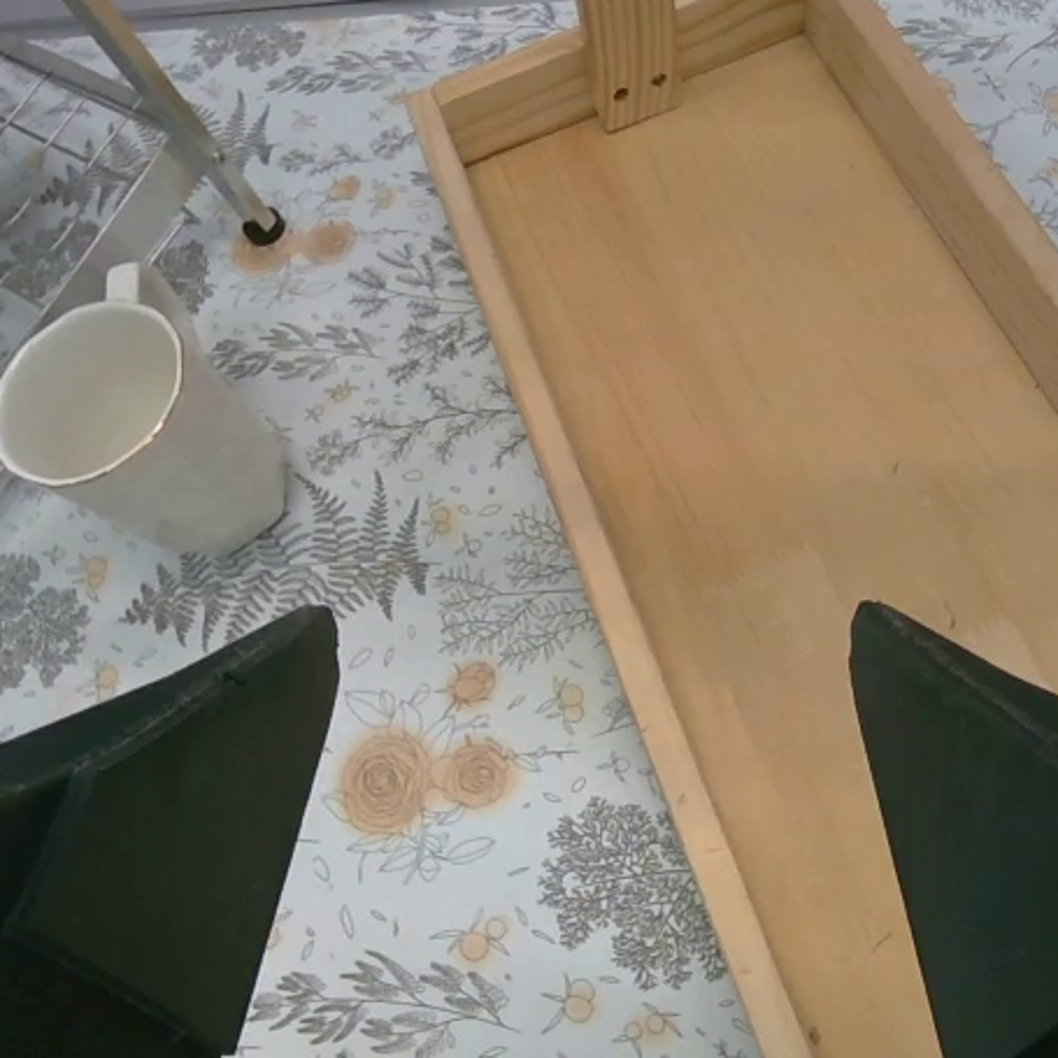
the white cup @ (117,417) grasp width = 75mm
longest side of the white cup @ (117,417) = 118mm
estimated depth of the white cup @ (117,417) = 395mm
